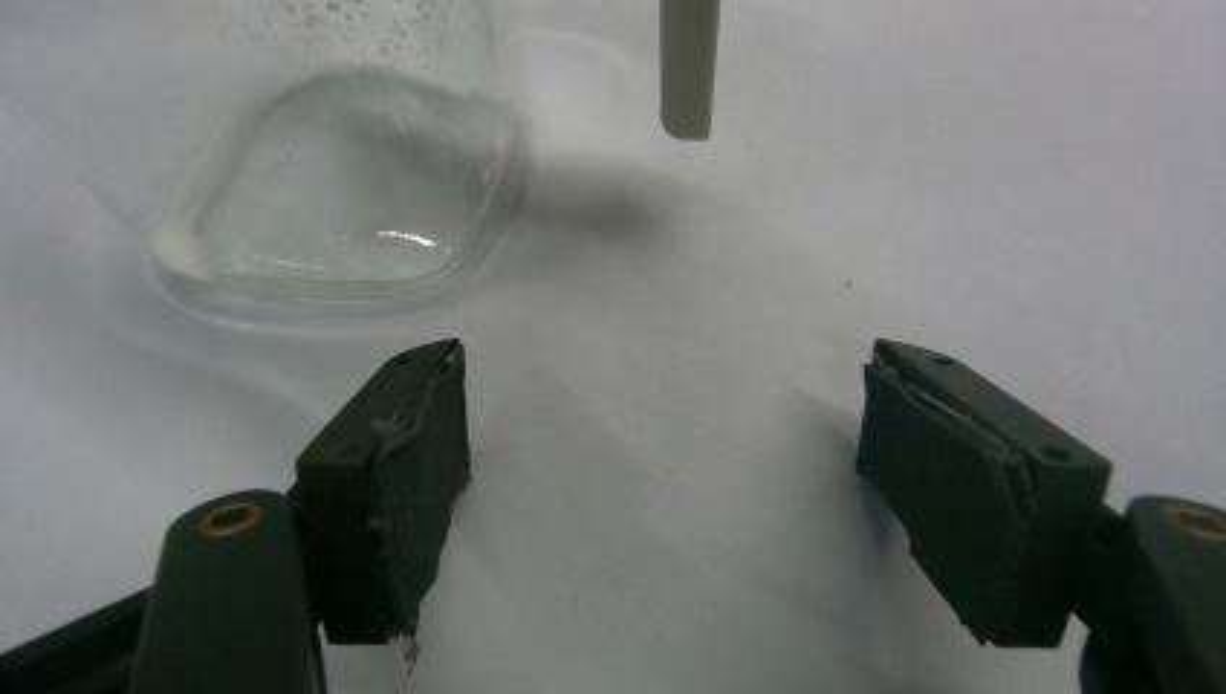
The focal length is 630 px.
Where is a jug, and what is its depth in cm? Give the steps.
Location: (287, 134)
Endpoints: (59, 151), (521, 151)
Size in pixels = 521 - 59 = 462 px
Actual size ≈ 10.8 cm
Distance = focal length · actual size / size in pixels = 630 · 10.8 / 462 = 14.7 cm
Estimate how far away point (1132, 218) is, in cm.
13.4
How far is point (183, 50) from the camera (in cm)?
16.5
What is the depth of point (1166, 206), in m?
0.135
